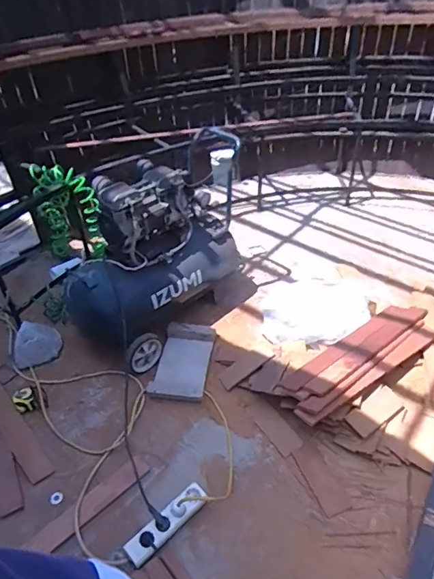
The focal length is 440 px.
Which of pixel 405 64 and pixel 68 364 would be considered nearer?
pixel 68 364

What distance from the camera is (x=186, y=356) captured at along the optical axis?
154.5 centimetres

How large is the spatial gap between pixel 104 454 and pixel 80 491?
0.123 metres

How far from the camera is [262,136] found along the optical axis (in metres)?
2.374

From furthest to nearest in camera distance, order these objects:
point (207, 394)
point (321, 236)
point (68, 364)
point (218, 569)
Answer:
point (321, 236) → point (68, 364) → point (207, 394) → point (218, 569)

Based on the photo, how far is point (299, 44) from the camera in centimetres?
257.1

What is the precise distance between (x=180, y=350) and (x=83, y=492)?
55.1 centimetres

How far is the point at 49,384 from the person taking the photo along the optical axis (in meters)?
1.474

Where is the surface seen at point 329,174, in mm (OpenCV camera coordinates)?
(685, -698, 2701)

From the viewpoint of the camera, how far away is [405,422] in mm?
1324

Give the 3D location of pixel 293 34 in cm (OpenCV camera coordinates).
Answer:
(43.3, -145.1, 253.7)

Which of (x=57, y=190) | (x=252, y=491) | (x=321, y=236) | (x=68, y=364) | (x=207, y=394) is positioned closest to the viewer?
(x=252, y=491)

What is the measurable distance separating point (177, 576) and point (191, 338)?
760 millimetres

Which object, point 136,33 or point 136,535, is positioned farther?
point 136,33

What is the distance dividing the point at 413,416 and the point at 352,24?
2164 millimetres

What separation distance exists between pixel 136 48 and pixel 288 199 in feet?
3.687

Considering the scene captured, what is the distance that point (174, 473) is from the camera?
4.103 feet

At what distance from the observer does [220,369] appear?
150.0cm

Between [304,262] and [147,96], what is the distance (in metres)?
1.222

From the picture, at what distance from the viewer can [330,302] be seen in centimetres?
166.3

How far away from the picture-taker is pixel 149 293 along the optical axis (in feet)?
4.759

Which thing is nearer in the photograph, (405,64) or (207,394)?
(207,394)

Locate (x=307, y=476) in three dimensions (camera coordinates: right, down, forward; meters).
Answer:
(0.250, 0.517, 1.221)
